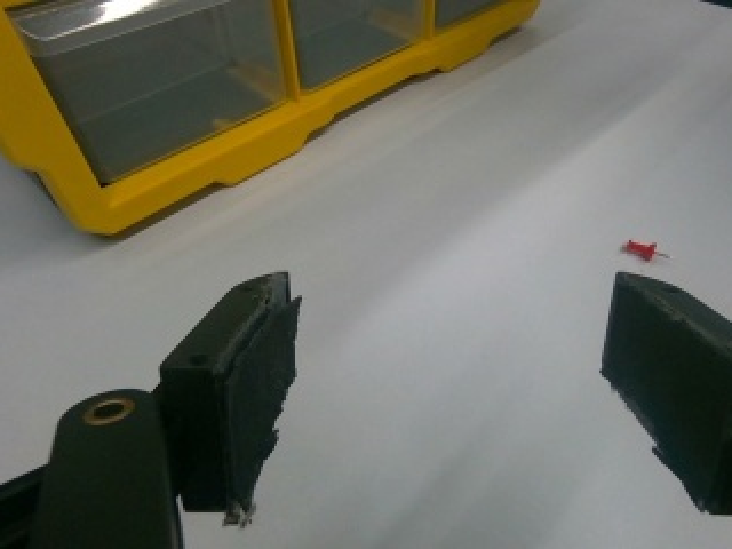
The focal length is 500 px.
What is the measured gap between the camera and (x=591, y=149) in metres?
0.305

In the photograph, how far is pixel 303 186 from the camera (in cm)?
29.0

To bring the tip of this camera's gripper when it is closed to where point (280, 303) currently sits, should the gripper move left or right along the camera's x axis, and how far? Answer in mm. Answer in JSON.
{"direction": "left", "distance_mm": 35}

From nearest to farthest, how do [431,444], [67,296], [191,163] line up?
1. [431,444]
2. [67,296]
3. [191,163]

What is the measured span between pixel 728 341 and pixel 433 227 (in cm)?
19.9

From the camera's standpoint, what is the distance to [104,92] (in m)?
0.226

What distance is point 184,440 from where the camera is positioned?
0.236 ft

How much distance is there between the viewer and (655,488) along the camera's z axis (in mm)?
169

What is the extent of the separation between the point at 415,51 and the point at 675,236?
0.212 m

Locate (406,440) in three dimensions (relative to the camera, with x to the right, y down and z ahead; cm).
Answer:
(1.6, 6.3, 18.8)

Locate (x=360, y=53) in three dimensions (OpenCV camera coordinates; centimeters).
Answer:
(-0.3, -14.3, 32.3)

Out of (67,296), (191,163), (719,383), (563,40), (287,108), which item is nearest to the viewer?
(719,383)

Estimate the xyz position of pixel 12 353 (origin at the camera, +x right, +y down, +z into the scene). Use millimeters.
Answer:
(-150, 34, 224)

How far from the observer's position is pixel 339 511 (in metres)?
0.173

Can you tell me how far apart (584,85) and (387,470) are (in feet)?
1.037

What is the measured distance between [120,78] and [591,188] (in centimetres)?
24.8

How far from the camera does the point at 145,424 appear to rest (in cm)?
6.5

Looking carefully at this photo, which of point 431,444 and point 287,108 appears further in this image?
point 287,108

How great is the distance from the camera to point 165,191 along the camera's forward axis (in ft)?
0.862

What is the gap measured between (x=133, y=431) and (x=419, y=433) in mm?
141

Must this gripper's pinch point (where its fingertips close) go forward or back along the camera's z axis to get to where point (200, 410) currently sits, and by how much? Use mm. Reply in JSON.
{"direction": "back", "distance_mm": 42}

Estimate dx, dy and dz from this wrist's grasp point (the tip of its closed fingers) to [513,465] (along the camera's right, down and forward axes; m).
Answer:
(0.035, 0.063, 0.067)

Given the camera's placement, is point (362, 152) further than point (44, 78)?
Yes

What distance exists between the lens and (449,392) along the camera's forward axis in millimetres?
200

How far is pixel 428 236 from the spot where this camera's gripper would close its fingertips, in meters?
0.151

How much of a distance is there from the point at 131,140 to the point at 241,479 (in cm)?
22.0

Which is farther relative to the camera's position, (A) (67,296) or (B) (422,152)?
(B) (422,152)
